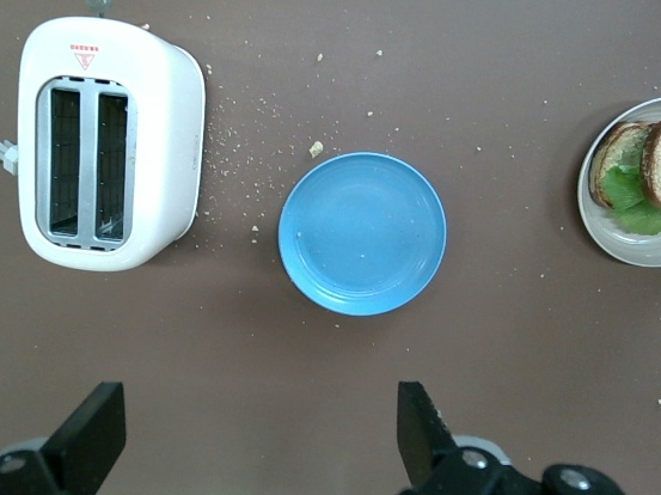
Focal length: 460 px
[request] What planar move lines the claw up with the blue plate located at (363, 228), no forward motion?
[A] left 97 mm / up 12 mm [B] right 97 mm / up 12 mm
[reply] [B]
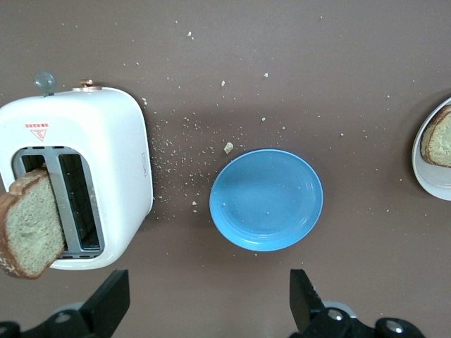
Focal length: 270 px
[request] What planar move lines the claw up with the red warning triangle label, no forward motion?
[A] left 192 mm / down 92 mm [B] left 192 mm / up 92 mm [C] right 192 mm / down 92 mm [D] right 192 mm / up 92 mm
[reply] [B]
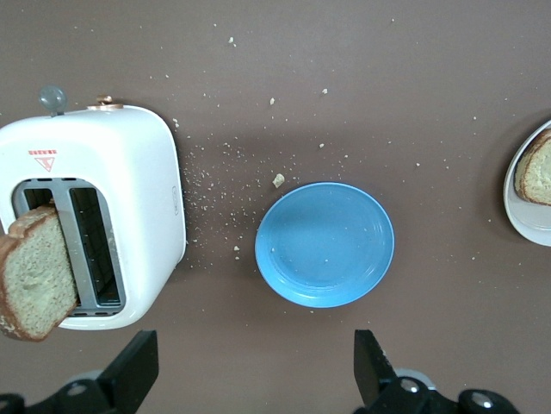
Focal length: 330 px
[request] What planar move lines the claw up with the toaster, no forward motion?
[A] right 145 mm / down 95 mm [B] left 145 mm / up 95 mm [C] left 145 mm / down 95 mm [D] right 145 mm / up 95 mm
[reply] [B]
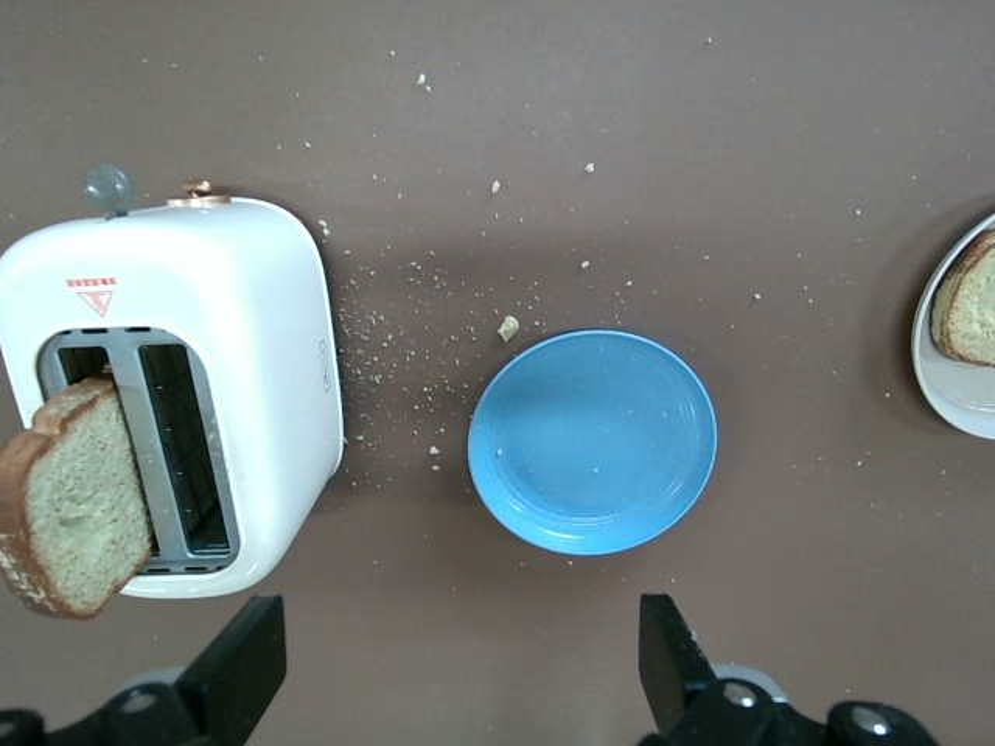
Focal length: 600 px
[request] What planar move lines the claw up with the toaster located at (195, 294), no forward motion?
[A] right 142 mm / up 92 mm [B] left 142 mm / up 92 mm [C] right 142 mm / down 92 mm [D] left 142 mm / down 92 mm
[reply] [B]
